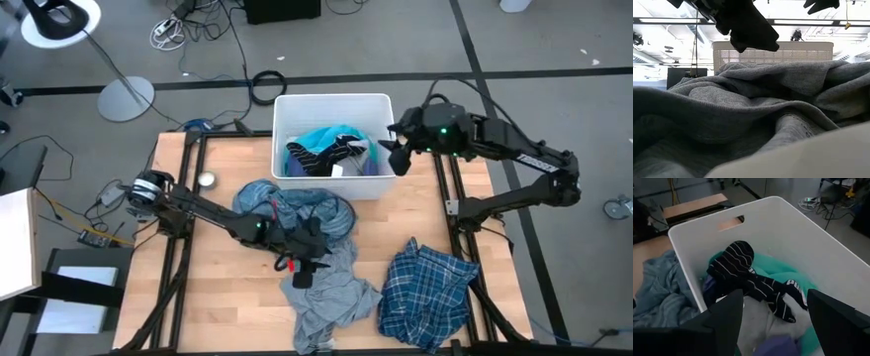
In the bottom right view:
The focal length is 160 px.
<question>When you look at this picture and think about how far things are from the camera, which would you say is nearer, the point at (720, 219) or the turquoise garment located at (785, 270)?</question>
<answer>The point at (720, 219).</answer>
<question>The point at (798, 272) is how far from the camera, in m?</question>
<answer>Approx. 0.464 meters.</answer>
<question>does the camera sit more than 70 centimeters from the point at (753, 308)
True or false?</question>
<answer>False.</answer>
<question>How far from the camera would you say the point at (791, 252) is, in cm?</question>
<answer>Approx. 47.0 centimeters.</answer>
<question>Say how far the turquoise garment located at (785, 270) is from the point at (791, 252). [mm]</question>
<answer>Approx. 57 millimeters.</answer>
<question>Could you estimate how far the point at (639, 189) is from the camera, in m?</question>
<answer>Approx. 2.327 meters.</answer>
